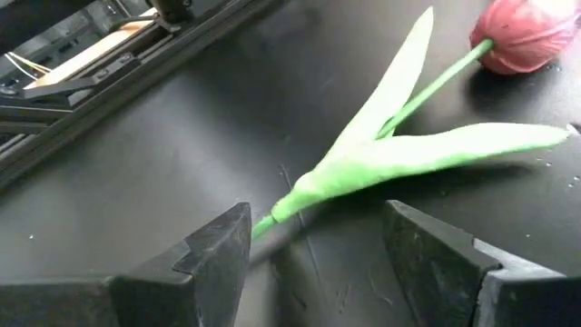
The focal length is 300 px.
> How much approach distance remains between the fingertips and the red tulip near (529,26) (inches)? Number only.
1.3
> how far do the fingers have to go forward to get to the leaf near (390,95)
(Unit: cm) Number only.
3.5
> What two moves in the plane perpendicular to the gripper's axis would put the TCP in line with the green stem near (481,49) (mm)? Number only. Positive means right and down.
69, -57
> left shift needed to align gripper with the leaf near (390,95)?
no
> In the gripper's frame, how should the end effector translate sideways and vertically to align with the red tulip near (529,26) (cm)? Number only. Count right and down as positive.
8.3, -6.6
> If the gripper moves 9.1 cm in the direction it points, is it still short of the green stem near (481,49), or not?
no
